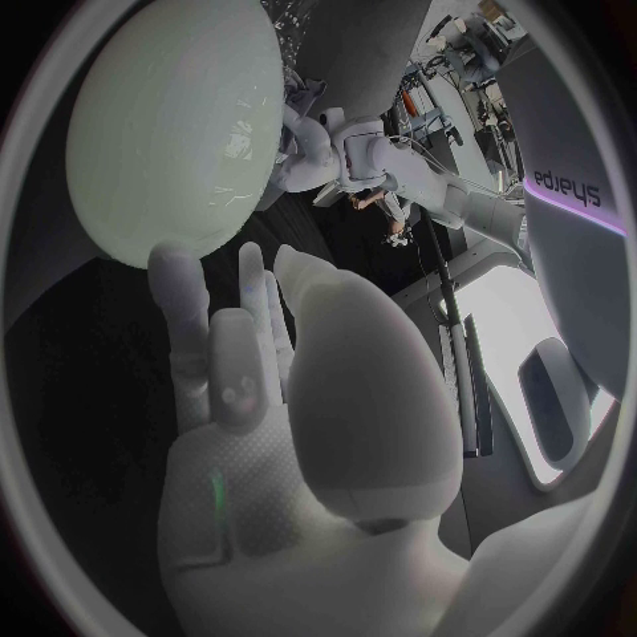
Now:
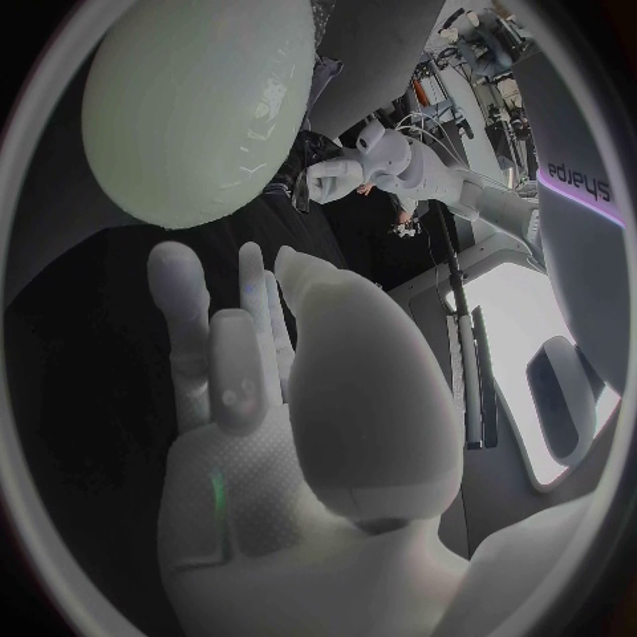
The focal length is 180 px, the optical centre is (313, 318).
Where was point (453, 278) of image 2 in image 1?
[444, 287]
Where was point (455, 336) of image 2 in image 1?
[448, 346]
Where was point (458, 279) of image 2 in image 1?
[449, 288]
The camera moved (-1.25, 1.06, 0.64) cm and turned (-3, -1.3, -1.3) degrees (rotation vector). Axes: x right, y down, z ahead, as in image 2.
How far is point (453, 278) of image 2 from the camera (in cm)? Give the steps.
Match in image 1: (444, 287)
Lens distortion: too large to triangulate
Depth by eye ≈ 53.1 cm
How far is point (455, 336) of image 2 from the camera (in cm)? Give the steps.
Match in image 1: (448, 346)
Lens distortion: too large to triangulate
Depth by eye ≈ 47.4 cm
